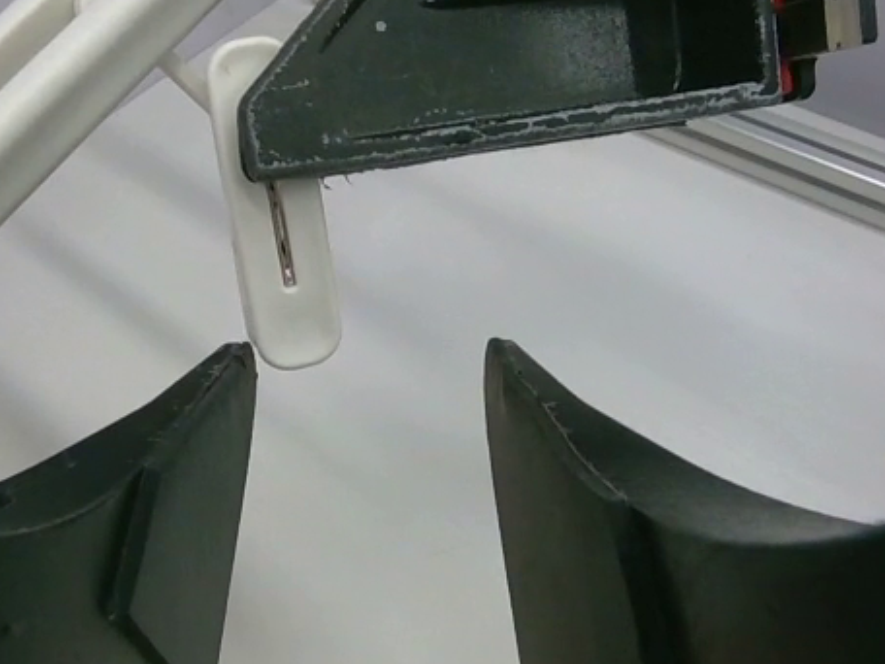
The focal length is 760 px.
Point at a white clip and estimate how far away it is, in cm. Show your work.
Location: (284, 263)
Endpoints: (230, 210), (320, 195)
Apparent size = sqrt((320 - 230)^2 + (210 - 195)^2) = 91 px
True size: about 1.5 cm
Depth = focal length * true size / apparent size = 760 * 1.5 / 91 = 12.5 cm
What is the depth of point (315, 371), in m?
0.54
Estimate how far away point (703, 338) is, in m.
0.53
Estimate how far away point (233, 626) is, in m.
0.43
